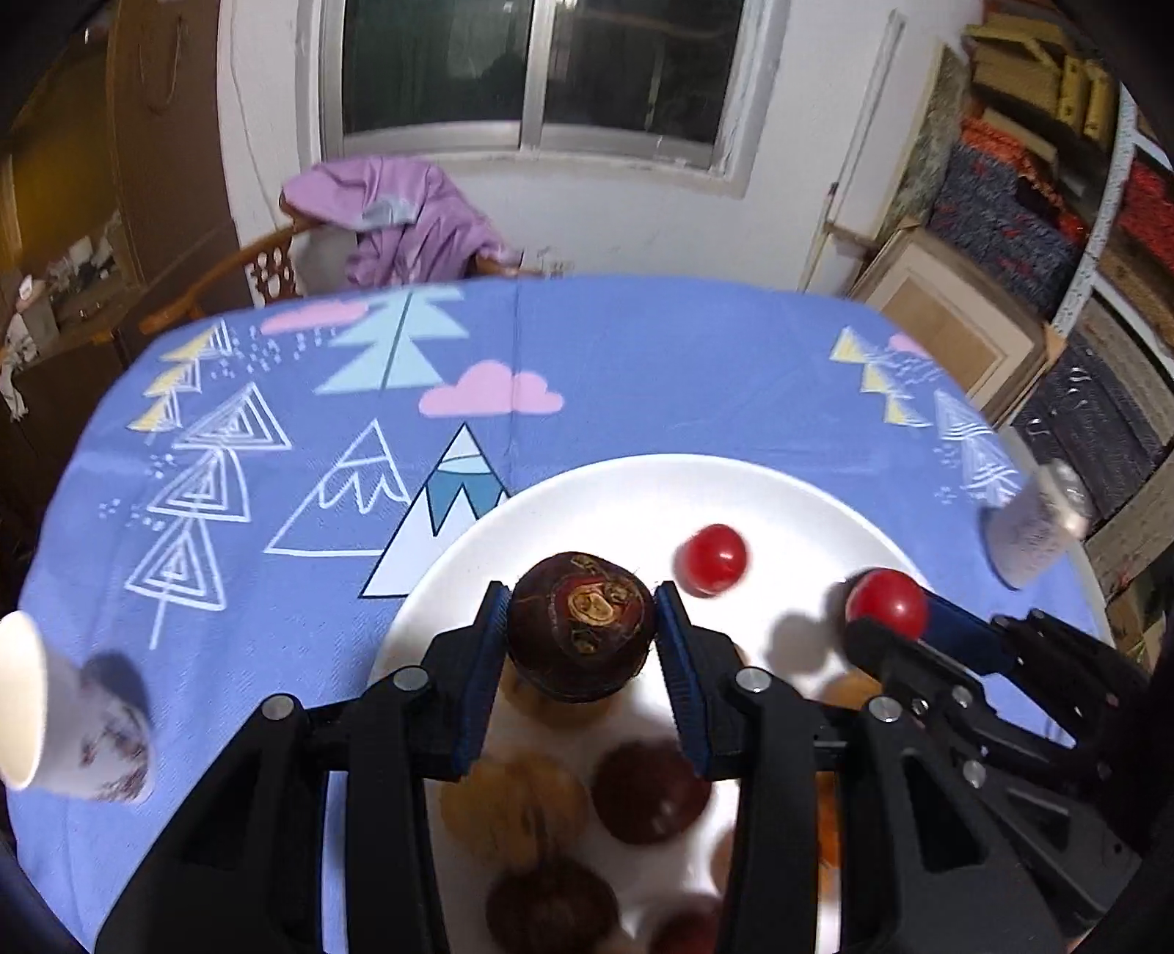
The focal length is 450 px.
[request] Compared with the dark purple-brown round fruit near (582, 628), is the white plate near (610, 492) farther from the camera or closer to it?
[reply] farther
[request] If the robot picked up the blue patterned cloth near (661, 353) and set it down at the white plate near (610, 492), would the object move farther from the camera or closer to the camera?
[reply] closer
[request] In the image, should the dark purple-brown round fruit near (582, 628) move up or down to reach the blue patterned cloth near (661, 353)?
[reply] up
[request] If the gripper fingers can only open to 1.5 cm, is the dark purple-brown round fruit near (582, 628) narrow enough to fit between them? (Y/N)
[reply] N
